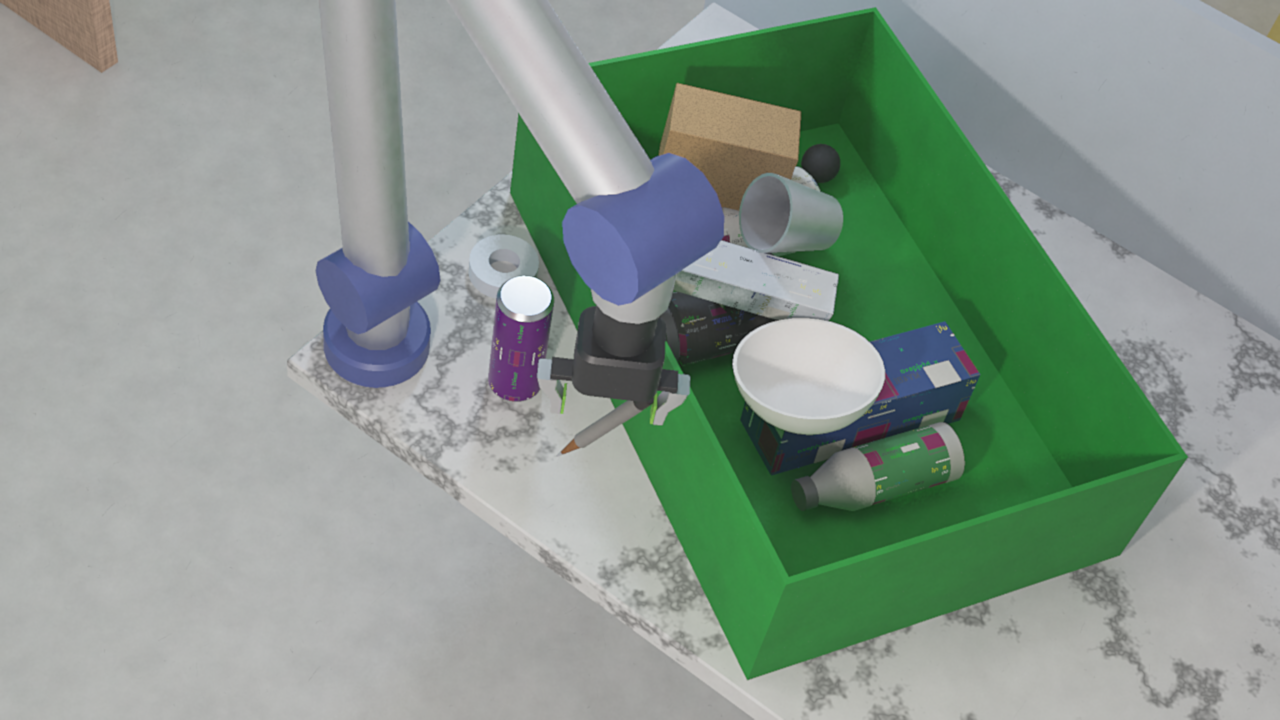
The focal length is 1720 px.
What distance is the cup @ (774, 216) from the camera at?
Roughly 5.5 feet.
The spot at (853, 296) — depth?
Roughly 5.9 feet.
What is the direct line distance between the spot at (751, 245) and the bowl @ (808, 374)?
I'd say 0.4 feet.
